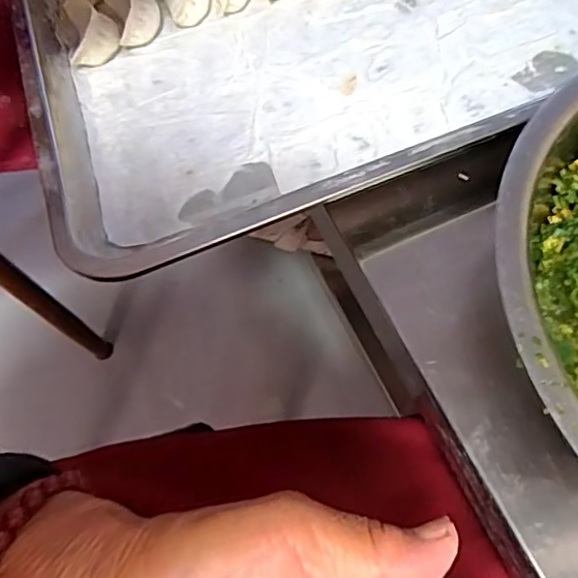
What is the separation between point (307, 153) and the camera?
0.389 metres

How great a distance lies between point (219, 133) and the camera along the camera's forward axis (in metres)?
0.401

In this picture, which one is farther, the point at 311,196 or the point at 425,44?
the point at 425,44

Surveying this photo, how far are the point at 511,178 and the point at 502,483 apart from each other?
150 mm

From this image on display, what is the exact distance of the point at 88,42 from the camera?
1.365 feet

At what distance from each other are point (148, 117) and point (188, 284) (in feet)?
2.038

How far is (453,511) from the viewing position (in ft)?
1.272

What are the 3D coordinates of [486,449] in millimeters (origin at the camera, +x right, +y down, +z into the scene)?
(102, 79, 303)

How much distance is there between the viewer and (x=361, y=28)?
0.427 metres

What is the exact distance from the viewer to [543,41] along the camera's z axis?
0.395 meters

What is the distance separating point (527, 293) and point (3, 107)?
458 millimetres

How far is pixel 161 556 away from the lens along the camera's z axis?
0.665 ft

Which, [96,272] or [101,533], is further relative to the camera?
[96,272]

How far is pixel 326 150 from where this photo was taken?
0.388m

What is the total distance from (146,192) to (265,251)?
0.597m

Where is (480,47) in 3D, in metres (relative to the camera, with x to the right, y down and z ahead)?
(0.141, -0.179, 0.402)

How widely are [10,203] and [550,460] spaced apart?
103.0 cm

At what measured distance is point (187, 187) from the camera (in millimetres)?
388

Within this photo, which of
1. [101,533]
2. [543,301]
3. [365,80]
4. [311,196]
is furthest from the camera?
[365,80]

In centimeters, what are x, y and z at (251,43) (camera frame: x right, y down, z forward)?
(-2.7, -18.9, 43.2)

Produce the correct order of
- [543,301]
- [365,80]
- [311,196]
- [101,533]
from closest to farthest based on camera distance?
[101,533] → [543,301] → [311,196] → [365,80]

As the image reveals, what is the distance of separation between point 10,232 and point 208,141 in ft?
2.760
